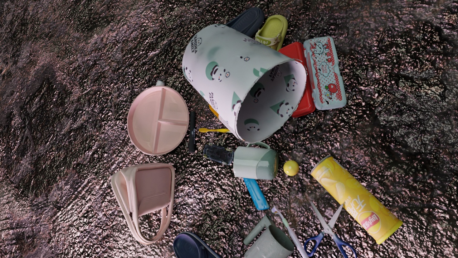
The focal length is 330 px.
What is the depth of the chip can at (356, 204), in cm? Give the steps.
Edge pixels: (320, 161), (391, 234)
Real size across the view ≈ 23.5 cm
Apparent size = √((391 - 320)² + (234 - 161)²) = 102 px
Depth = focal length · real size / apparent size = 330 · 23.5 / 102 = 76.0 cm
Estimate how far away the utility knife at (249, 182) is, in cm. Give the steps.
Edge pixels: (235, 151), (268, 208)
Real size across the view ≈ 18.5 cm
Apparent size = √((268 - 235)² + (208 - 151)²) = 66 px
Depth = focal length · real size / apparent size = 330 · 18.5 / 66 = 92.5 cm
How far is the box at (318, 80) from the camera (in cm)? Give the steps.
Edge pixels: (307, 40), (320, 110)
Real size across the view ≈ 18.9 cm
Apparent size = √((320 - 307)² + (110 - 40)²) = 71 px
Depth = focal length · real size / apparent size = 330 · 18.9 / 71 = 87.8 cm
